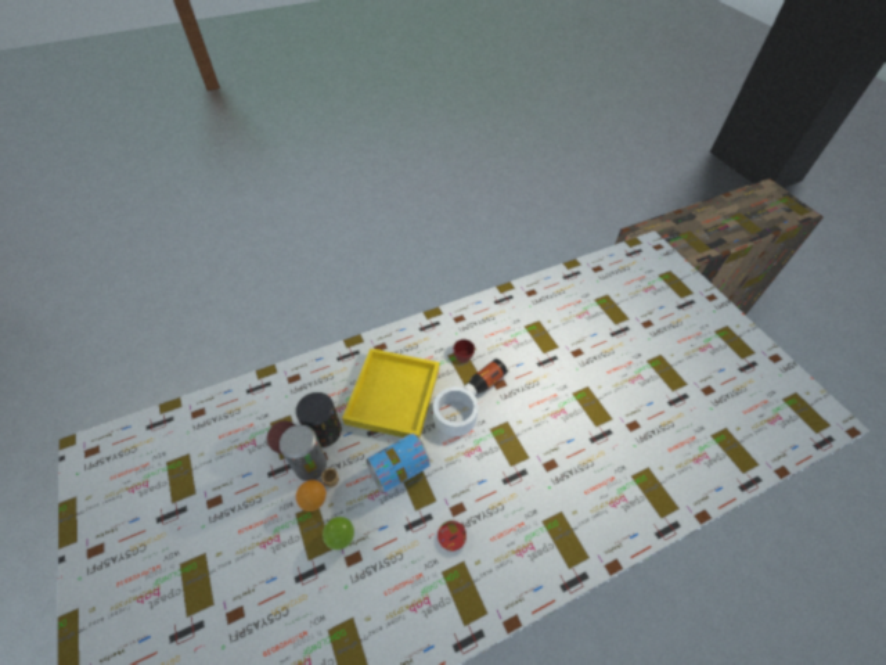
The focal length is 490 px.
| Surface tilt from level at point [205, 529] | 0 degrees |
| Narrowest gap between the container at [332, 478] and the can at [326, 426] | 5.6 centimetres |
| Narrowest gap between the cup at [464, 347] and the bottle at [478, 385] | 3.8 centimetres |
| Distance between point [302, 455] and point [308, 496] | 8.4 centimetres |
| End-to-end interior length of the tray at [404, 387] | 17.0 centimetres |
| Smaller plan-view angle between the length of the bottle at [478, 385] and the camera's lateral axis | 42 degrees |
